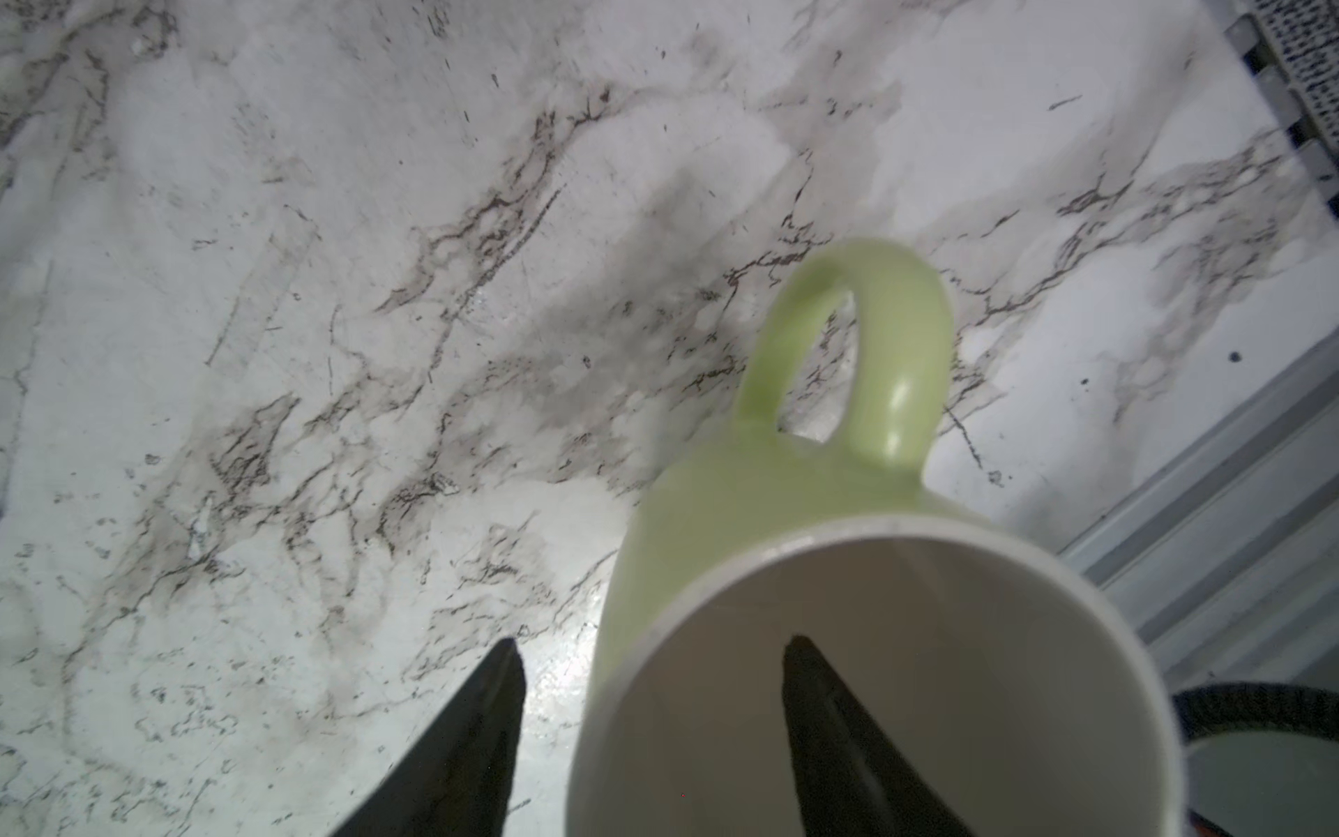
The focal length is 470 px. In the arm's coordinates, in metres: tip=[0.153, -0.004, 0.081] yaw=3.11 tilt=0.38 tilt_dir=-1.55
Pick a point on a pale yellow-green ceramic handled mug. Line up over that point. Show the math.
Pale yellow-green ceramic handled mug: at (1081, 754)
Spot straight below the gripper: (649, 537)
Offset right in the image: about 0.067 m
Offset up in the image: about 0.002 m
Image right, in the arm's axes = (cos(yaw), sin(yaw)) = (cos(3.11), sin(3.11)) = (-1.000, 0.032)
Image up, in the arm's axes = (-sin(yaw), cos(yaw)) = (-0.032, -1.000)
Move = offset right * image right + offset up * image up = 0.067 * (-1.000, 0.032) + 0.002 * (-0.032, -1.000) = (-0.067, 0.000) m
Goal = tip + move = (0.153, -0.004) + (-0.067, 0.000) = (0.086, -0.004) m
Distance to move = sqrt((-0.067)^2 + 0.000^2) = 0.067 m
Lined up to begin with (within 0.02 m)? 0.067 >= 0.02, so no
